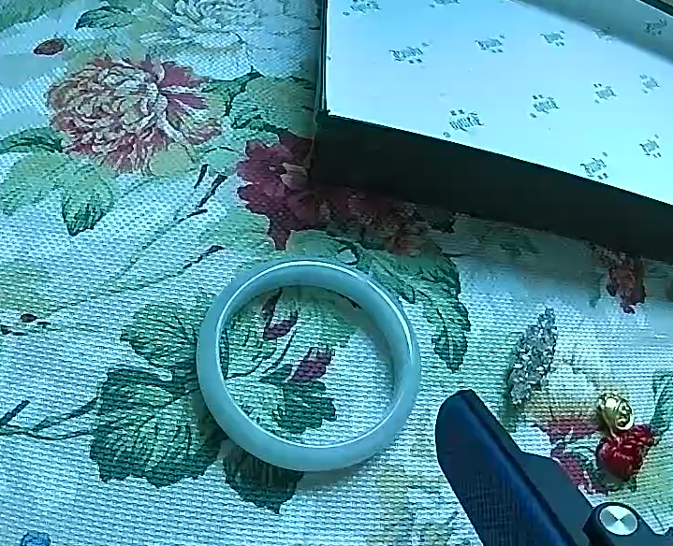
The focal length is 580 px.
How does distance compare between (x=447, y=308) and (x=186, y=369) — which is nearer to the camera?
(x=186, y=369)

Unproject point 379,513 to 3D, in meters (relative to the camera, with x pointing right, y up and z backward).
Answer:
(0.016, -0.071, -0.161)

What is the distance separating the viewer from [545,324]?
0.660 ft

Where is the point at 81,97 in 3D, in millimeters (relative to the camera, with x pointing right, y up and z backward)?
(-104, 73, -215)

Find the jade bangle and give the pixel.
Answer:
(306,364)

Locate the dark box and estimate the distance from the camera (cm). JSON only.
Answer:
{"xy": [563, 195], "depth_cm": 21.0}

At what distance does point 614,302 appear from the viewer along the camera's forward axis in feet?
0.737

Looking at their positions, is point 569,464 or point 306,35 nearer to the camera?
point 569,464

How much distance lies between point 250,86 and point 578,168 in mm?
160

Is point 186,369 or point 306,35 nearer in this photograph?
point 186,369

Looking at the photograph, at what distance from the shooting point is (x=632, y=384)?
207mm

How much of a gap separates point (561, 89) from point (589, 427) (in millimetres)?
186

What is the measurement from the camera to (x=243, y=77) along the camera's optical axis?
0.240m

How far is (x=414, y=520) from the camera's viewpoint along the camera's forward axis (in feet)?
0.532

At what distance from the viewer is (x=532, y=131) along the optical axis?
0.870 ft

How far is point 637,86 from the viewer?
1.055ft

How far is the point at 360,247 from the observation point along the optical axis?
0.681 feet

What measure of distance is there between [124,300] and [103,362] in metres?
0.022
